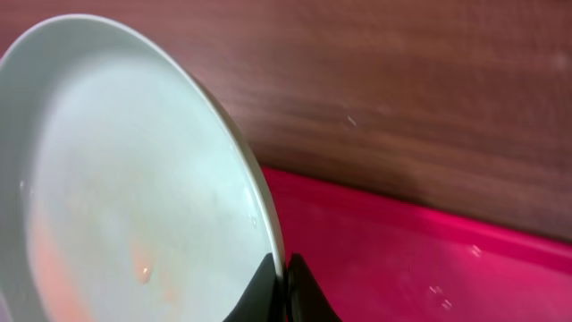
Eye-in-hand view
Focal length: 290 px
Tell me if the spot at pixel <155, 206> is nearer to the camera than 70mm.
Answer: no
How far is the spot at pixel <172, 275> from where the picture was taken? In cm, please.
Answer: about 11.8cm
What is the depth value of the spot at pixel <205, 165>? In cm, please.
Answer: about 10.6cm
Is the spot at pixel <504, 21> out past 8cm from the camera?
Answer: yes
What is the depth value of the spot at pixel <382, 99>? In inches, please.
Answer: about 7.3in
